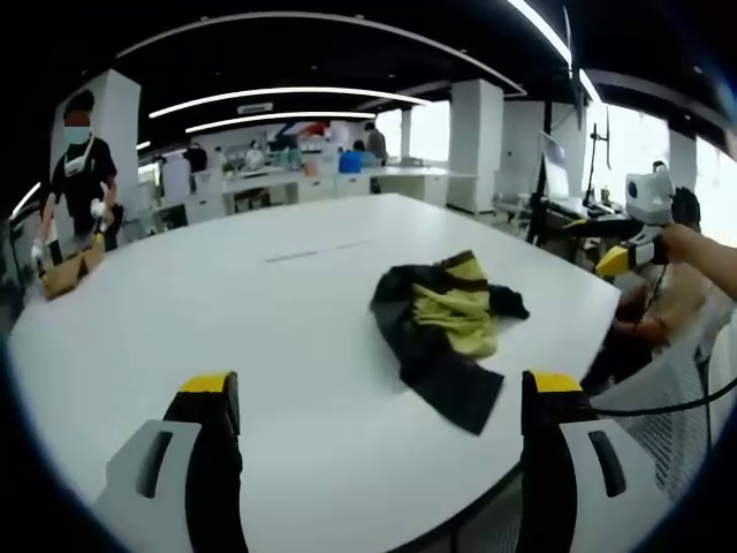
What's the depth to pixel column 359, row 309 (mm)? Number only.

385

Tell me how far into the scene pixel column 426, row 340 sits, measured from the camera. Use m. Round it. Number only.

0.28

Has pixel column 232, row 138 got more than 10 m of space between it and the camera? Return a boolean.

false

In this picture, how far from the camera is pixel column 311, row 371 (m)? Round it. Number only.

0.27

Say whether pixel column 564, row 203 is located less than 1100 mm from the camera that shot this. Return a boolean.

true

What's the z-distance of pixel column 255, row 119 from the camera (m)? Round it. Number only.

4.91

